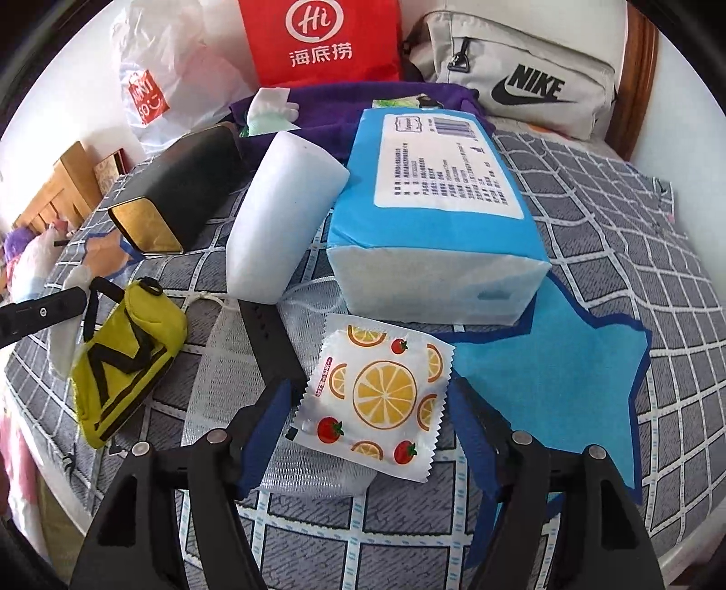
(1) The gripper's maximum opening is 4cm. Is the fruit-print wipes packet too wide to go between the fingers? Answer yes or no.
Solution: yes
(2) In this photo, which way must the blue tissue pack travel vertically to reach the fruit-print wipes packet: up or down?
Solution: down
